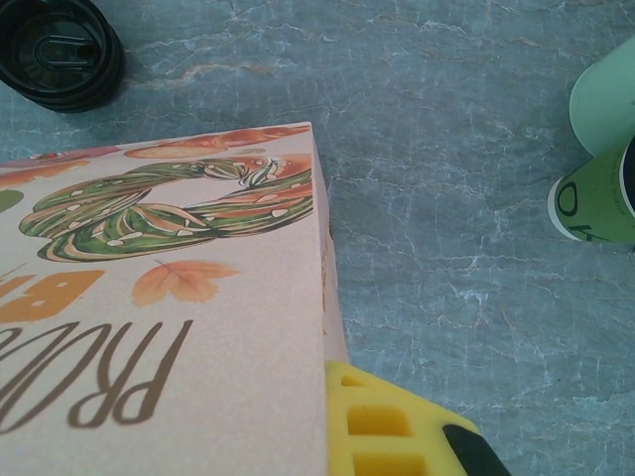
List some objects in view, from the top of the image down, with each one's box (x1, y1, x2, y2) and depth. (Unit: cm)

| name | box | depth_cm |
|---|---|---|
| black plastic cup lid | [0, 0, 125, 112] | 31.1 |
| light green cup | [570, 37, 635, 156] | 30.7 |
| green paper cup | [548, 139, 635, 244] | 26.8 |

